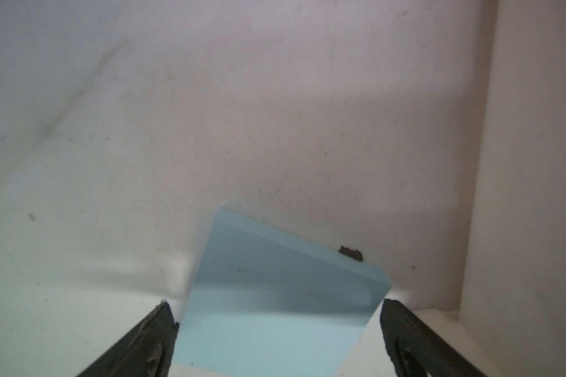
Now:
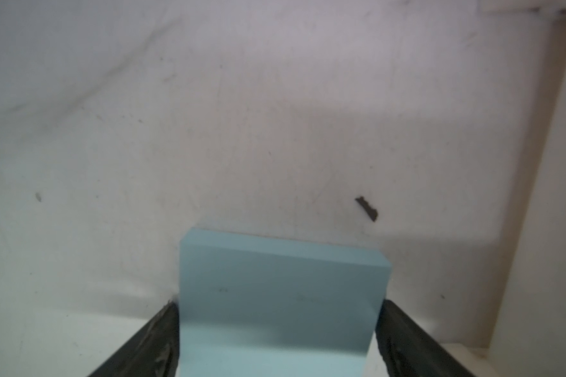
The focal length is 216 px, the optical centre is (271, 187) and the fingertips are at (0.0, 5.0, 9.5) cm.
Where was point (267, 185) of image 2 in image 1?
[231, 182]
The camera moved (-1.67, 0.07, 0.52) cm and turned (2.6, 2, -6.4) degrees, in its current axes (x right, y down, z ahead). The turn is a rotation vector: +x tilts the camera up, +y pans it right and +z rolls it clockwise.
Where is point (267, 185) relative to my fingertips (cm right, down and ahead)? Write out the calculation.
In image 1: (231, 182)
Lens distortion: small
With the camera's turn undone = (231, 182) rotated by (-2.6, -2, 6.4) degrees = (223, 187)
Disparity in x = 223 - 267 = -44 px
Pixels from centre = 223 - 271 = -48 px
Depth = (focal length · move right - pixels from centre · move ahead) / disparity = (216 · (-1.67) - (-48) · 0.52) / (-44) = (-360.72 - (-24.96)) / (-44) = -335.76 / (-44) = 7.6 cm
Right of the camera = (x - centre x) · depth / focal length = (267 - 271) · 7.6 / 216 = -0.1 cm
Down from the camera = (y - centre y) · depth / focal length = (185 - 187) · 7.6 / 216 = -0.1 cm
From the fingertips = (right, down, depth) - fingertips = (-0.1, -0.1, 7.6) - (0.0, 5.0, 9.5) = (-0.1, -5.1, -1.9) cm
Would the fingertips close on that exact spot? no
